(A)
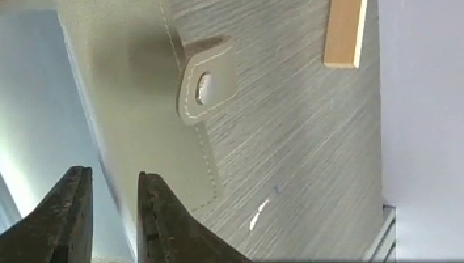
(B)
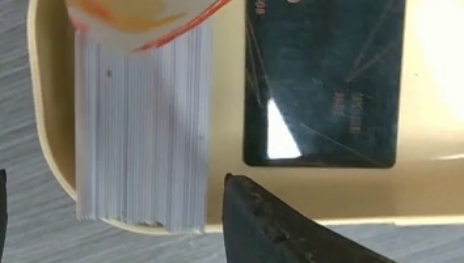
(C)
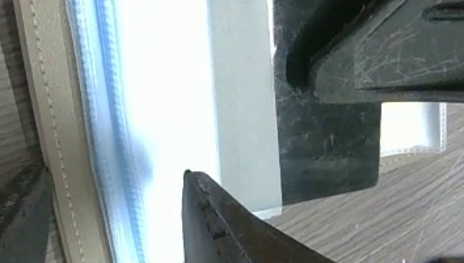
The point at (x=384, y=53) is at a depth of 16.6 centimeters.
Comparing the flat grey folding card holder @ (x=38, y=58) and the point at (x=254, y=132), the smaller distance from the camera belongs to the flat grey folding card holder @ (x=38, y=58).
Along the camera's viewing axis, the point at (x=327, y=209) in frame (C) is 24.3 centimeters out.
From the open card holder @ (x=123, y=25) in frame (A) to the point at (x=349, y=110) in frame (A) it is 36.1 centimeters.
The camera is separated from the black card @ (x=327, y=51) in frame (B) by 20.8 centimeters.
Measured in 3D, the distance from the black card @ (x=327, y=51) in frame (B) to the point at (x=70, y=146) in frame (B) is 9.6 centimeters.
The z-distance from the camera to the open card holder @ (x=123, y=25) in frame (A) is 16.8 centimeters.
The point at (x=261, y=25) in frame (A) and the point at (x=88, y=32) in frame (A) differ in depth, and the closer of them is the point at (x=88, y=32) in frame (A).
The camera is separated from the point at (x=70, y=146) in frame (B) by 18.1 centimeters.
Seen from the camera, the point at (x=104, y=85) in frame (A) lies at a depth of 16.3 centimeters.
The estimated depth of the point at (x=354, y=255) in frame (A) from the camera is 55.4 centimeters.
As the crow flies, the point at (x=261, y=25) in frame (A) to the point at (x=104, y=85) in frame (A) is 19.3 centimeters.
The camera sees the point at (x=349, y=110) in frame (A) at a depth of 50.5 centimeters.
